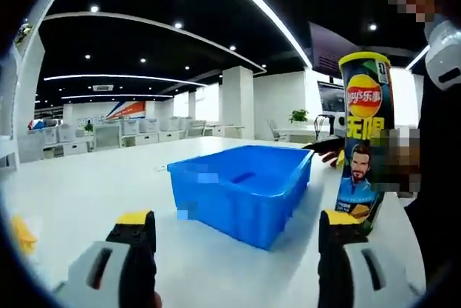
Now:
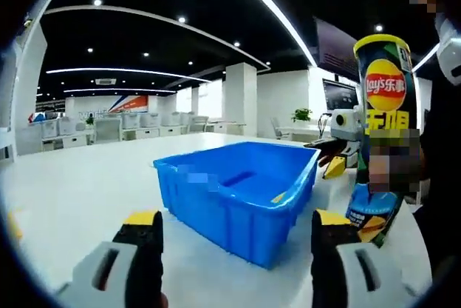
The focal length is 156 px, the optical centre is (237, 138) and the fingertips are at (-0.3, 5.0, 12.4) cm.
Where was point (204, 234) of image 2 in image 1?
[214, 226]
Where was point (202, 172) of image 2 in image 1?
[209, 173]
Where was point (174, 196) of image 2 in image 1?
[187, 197]
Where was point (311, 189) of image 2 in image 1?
[306, 184]
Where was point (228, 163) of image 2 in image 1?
[232, 165]
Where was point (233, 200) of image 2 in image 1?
[240, 193]
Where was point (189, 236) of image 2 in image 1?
[200, 229]
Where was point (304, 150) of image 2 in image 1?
[299, 151]
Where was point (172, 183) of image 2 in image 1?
[184, 185]
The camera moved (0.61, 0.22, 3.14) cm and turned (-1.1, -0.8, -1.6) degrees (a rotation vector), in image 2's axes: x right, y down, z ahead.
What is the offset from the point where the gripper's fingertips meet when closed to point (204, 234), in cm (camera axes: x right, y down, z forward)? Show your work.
Match in image 1: (214, 226)
Lens distortion: too large to triangulate
Depth ~ 14.3 cm
Right of the camera ~ -3.5 cm
Down from the camera ~ 10.3 cm
Offset = (right, down, depth) - fingertips = (-3.5, 10.3, 14.3) - (-0.3, 5.0, 12.4) = (-3.2, 5.3, 1.9) cm
Between the fingers? no
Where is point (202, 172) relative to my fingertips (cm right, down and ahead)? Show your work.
Match in image 1: (209, 173)
Lens distortion: small
Without the rotation = (209, 173) rotated by (1.1, 0.8, 1.6) degrees = (210, 169)
Parallax in x = 210 - 202 = 8 px, too small to triangulate
Depth ~ 24.5 cm
Right of the camera = (x - centre x) * depth / focal length = (202 - 237) * 24.5 / 156 = -5.5 cm
Down from the camera = (y - centre y) * depth / focal length = (172 - 138) * 24.5 / 156 = 5.3 cm
Offset = (right, down, depth) - fingertips = (-5.5, 5.3, 24.5) - (-0.3, 5.0, 12.4) = (-5.2, 0.3, 12.1) cm
Between the fingers? no
